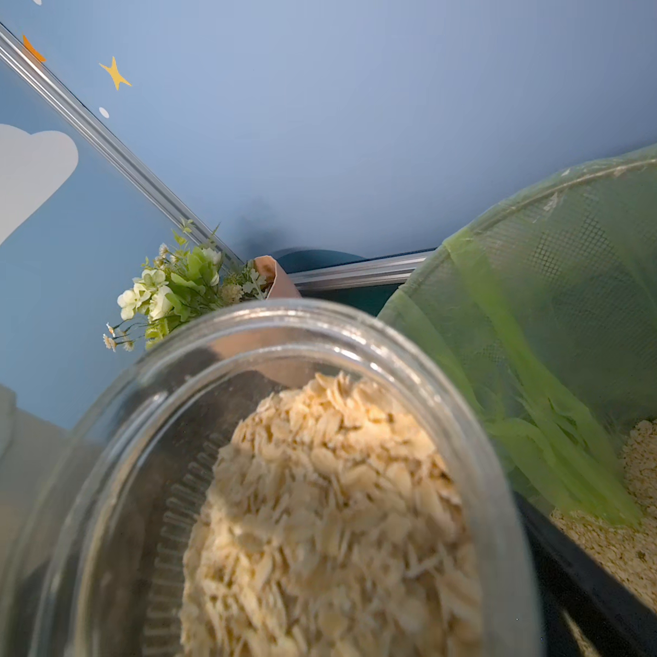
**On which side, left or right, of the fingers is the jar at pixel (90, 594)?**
left

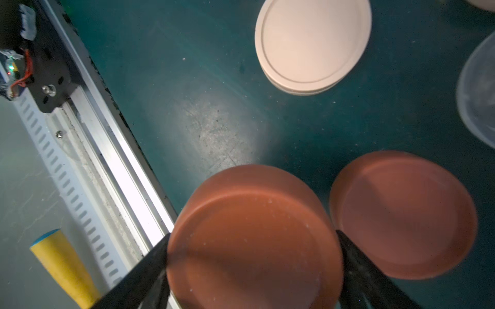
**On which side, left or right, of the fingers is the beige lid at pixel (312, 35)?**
right

